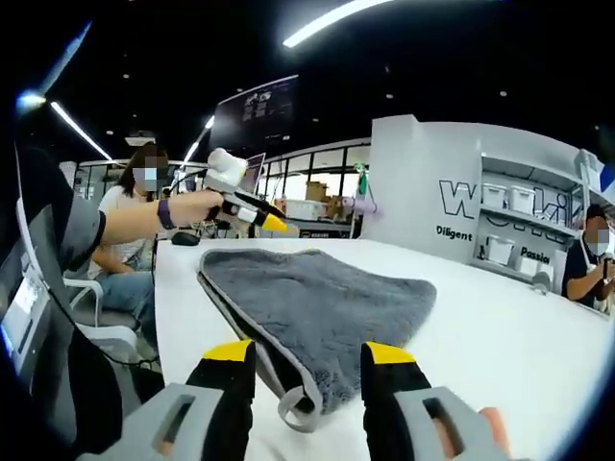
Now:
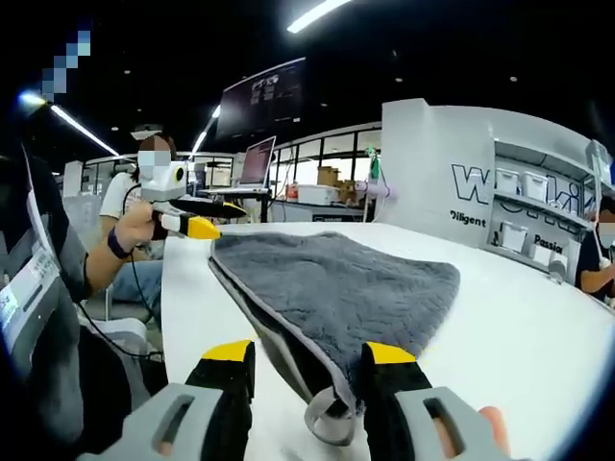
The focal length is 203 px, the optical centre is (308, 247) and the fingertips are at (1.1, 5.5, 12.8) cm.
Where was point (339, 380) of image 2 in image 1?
[309, 381]
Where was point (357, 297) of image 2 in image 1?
[333, 312]
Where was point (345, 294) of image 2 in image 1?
[322, 310]
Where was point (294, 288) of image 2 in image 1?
[275, 304]
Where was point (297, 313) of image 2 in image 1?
[277, 326]
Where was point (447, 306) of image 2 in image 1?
[418, 322]
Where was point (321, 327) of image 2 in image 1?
[296, 339]
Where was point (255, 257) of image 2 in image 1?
[241, 274]
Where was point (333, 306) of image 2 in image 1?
[310, 321]
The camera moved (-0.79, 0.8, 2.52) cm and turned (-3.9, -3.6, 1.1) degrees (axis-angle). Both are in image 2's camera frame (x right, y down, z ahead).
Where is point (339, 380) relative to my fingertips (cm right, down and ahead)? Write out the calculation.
In image 1: (309, 381)
Lens distortion: too large to triangulate
Estimated depth ≈ 9.3 cm
Right of the camera ≈ 1.7 cm
Down from the camera ≈ 7.3 cm
From the fingertips = (right, down, depth) − fingertips = (1.7, 7.3, 9.3) − (1.1, 5.5, 12.8) = (0.6, 1.8, -3.5) cm
If I closed now, would that point be between the fingertips? maybe
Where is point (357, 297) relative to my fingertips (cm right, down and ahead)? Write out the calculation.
In image 1: (333, 312)
Lens distortion: too large to triangulate
Estimated depth ≈ 21.6 cm
Right of the camera ≈ 5.5 cm
Down from the camera ≈ 5.5 cm
From the fingertips = (right, down, depth) − fingertips = (5.5, 5.5, 21.6) − (1.1, 5.5, 12.8) = (4.4, 0.0, 8.8) cm
If I closed now, would that point be between the fingertips? no
